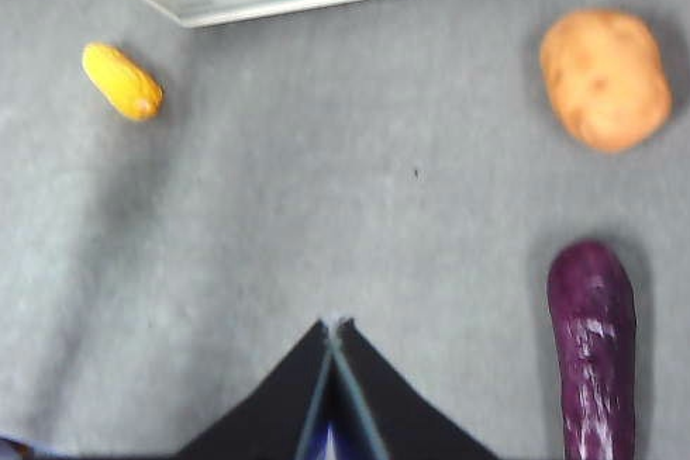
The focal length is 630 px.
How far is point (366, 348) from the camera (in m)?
0.113
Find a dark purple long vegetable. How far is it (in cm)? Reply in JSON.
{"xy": [590, 291], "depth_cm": 33.9}
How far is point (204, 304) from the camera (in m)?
0.533
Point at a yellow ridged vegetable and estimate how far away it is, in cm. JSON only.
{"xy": [127, 87], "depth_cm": 60.2}
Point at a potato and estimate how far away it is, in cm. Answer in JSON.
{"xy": [600, 59], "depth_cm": 35.5}
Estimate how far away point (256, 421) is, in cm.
8.8
